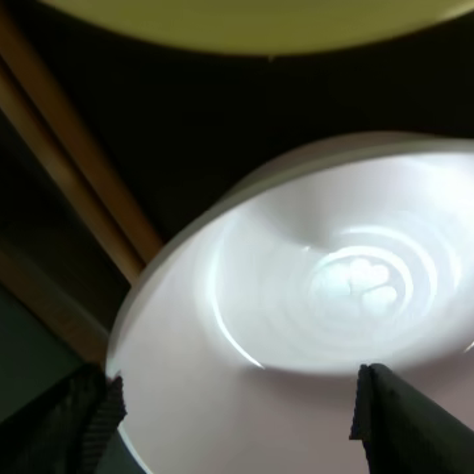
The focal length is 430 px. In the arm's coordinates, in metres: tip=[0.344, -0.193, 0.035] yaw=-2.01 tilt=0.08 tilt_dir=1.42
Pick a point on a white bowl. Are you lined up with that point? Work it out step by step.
White bowl: at (427, 256)
Going straight down, the gripper lands at: (234, 291)
Offset right in the picture ≈ 0.054 m
Offset up in the picture ≈ 0.015 m
Picture right, in the arm's axes = (cos(yaw), sin(yaw)) = (cos(-2.01), sin(-2.01)) = (-0.425, -0.905)
Picture up, in the arm's axes = (-sin(yaw), cos(yaw)) = (0.905, -0.425)
Move = offset right × picture right + offset up × picture up = 0.054 × (-0.425, -0.905) + 0.015 × (0.905, -0.425) = (-0.009, -0.055) m
Target = tip + move = (0.344, -0.193) + (-0.009, -0.055) = (0.335, -0.248) m
Length of the move = √((-0.009)² + (-0.055)²) = 0.056 m
Lined up (within 0.02 m)? 0.056 ≥ 0.02, so no
